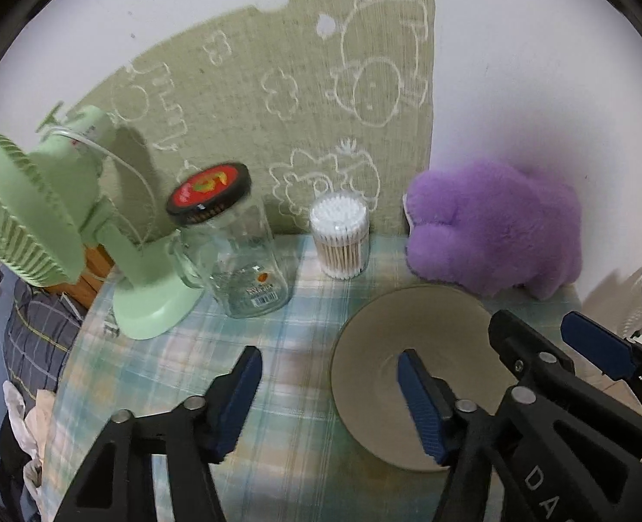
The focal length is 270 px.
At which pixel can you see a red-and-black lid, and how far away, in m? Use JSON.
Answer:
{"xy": [209, 190], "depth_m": 0.176}

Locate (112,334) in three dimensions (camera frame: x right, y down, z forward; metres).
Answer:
(-0.287, 0.093, 0.269)

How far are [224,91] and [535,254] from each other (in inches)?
13.54

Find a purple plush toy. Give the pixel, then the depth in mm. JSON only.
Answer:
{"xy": [494, 231], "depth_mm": 202}

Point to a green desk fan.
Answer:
[66,240]

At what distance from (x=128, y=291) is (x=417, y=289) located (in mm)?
350

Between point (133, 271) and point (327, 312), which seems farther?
point (133, 271)

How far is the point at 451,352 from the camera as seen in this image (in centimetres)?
16.6

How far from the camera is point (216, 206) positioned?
6.62 inches

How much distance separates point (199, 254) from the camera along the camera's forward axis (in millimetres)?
197

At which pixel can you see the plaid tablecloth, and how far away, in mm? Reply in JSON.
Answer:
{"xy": [196, 361], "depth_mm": 235}

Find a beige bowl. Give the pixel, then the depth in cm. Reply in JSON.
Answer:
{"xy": [441, 333], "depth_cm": 17.1}

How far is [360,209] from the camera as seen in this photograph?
242mm

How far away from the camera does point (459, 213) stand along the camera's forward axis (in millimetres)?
224

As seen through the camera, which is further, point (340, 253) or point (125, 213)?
point (125, 213)

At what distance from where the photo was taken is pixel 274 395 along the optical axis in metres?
0.204

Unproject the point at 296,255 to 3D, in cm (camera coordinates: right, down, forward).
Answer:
(-2.9, -0.6, 31.3)

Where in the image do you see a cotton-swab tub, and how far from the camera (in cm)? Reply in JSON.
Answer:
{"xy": [341, 235], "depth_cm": 23.3}

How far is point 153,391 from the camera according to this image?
0.214 metres

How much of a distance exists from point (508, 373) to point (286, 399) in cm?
17.3

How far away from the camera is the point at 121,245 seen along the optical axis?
25.1 centimetres

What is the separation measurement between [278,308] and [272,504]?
0.187 m
